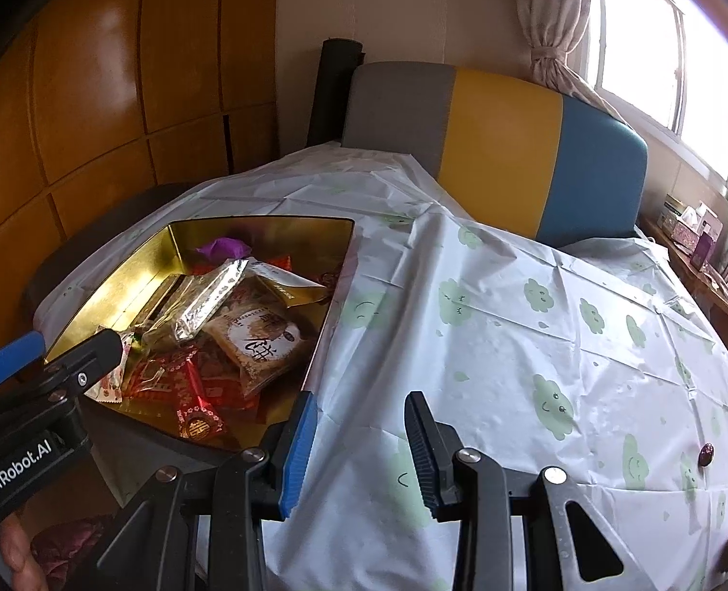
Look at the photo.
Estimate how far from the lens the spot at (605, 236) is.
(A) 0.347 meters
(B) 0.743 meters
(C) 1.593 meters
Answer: B
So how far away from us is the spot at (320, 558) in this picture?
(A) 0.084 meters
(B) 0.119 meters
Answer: B
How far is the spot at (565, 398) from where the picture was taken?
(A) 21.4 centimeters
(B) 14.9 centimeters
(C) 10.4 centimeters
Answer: A
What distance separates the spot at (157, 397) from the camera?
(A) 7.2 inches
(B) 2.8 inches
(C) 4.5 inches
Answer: A
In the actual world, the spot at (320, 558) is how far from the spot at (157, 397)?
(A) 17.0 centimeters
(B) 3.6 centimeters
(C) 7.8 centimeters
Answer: A
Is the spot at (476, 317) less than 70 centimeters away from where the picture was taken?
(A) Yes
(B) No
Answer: A
